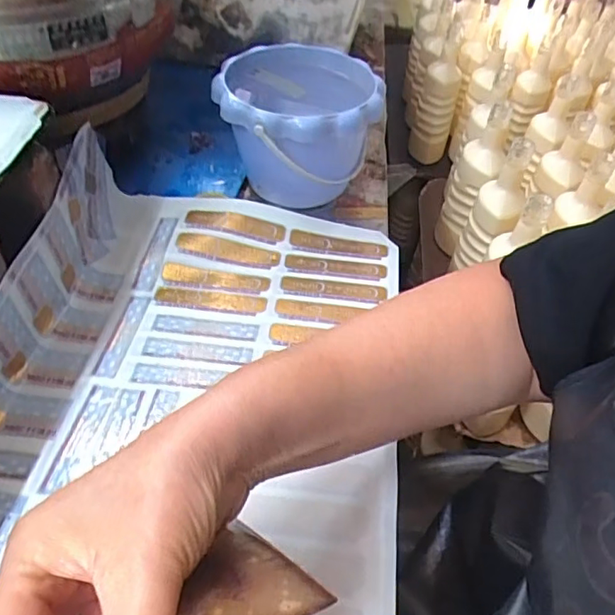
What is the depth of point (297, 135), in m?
0.486
